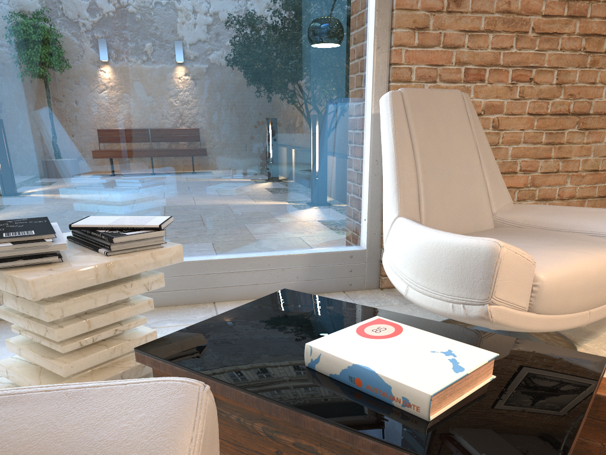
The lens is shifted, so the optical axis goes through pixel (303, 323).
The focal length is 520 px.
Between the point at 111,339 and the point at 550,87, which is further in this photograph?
the point at 550,87

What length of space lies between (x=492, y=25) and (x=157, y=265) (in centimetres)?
204

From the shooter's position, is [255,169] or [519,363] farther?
[255,169]

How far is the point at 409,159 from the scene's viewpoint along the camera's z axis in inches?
82.7

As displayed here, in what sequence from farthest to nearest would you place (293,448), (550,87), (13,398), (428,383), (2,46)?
(550,87), (2,46), (293,448), (428,383), (13,398)

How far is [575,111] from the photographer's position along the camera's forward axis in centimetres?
273

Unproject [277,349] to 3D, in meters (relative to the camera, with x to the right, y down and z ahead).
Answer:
(-0.06, 0.06, 1.25)

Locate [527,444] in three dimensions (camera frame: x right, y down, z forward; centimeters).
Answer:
(38, 20, 87)

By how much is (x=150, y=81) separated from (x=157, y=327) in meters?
1.10

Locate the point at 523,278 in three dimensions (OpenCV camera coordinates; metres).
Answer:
(0.66, -0.14, 1.55)

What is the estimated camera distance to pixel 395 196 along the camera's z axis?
206 centimetres

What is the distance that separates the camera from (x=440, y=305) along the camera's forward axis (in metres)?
1.67

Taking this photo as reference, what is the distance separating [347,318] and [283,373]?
0.38 meters

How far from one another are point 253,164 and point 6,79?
3.59 feet

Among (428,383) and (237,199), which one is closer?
(428,383)

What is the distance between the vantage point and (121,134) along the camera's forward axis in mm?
2342

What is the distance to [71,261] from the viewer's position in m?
1.44

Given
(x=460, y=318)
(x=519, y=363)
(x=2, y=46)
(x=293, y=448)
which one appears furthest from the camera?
(x=2, y=46)

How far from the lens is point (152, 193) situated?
2.46 m

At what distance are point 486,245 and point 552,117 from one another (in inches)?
66.0

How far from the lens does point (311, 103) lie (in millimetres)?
2491

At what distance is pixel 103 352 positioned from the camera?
1577mm

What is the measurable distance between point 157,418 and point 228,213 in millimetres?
2063
